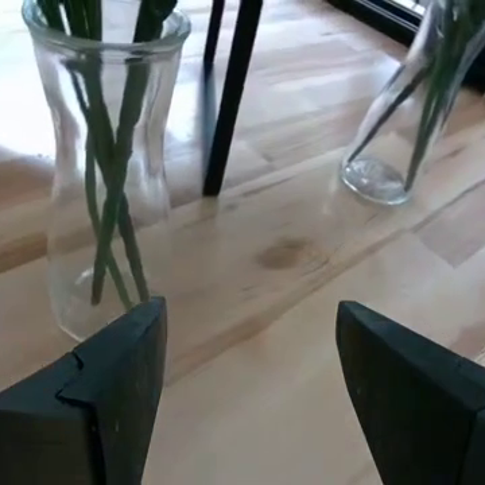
side offset from the jaws to the vase near (402,125): Right: 119mm
the vase near (402,125) forward distance from tips along the approach axis: 222mm
the vase near (402,125) up/down offset (gripper frame): Up: 30mm
